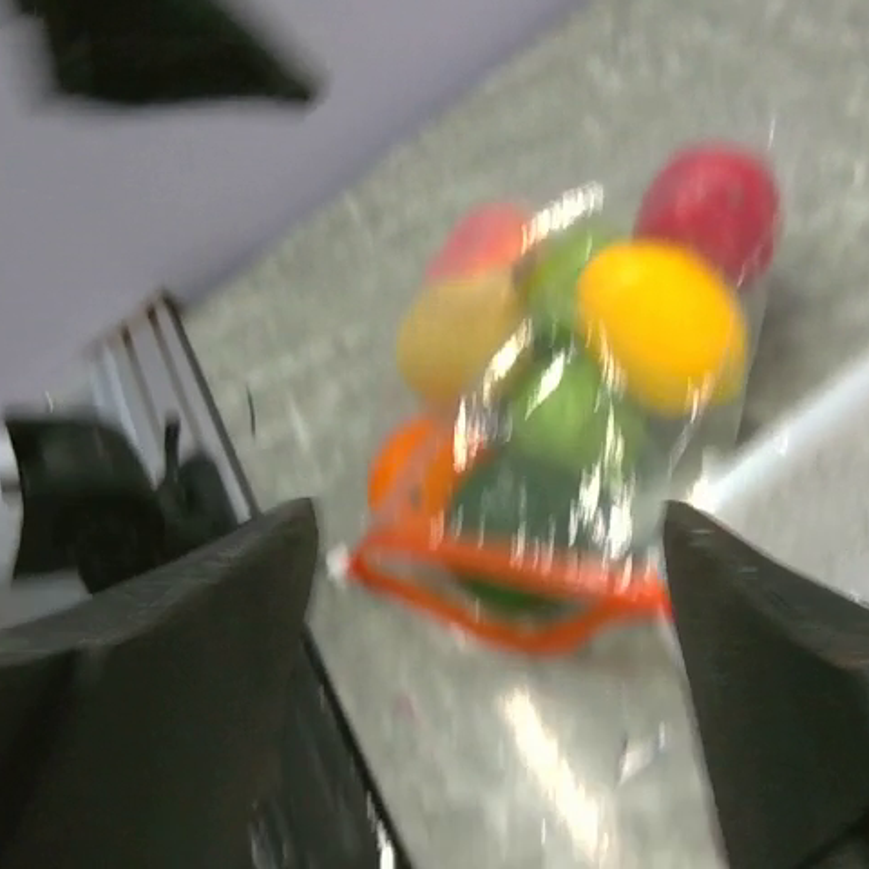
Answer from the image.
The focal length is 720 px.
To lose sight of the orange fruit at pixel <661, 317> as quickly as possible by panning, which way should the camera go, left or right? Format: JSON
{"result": "left"}

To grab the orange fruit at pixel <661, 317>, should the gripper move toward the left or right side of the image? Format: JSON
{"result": "right"}

